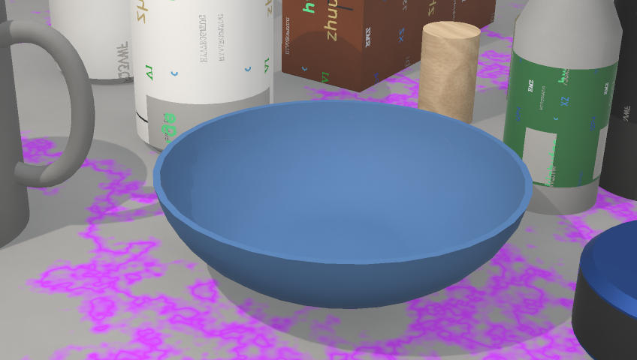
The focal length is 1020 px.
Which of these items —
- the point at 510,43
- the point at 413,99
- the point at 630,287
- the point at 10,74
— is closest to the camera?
the point at 630,287

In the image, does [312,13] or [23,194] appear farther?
[312,13]

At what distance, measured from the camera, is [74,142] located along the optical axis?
44.4cm

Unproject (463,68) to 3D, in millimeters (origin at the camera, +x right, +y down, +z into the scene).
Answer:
(81, -62, 571)

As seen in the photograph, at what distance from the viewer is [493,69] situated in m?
0.68

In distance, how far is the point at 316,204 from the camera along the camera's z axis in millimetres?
486

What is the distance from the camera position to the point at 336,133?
50.0cm

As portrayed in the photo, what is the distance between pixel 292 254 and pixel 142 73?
0.14 m

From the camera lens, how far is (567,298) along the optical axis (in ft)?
1.39

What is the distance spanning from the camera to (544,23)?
459 millimetres

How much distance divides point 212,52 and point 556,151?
175mm

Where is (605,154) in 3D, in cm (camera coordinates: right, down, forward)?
(14.4, -1.3, 51.2)

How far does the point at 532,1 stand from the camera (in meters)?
0.47

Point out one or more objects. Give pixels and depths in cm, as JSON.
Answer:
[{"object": "cylinder", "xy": [449, 69], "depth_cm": 57.0}]

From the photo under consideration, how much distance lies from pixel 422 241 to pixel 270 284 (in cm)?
10.3

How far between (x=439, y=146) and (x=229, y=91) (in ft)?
0.37

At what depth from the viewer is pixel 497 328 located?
404 millimetres
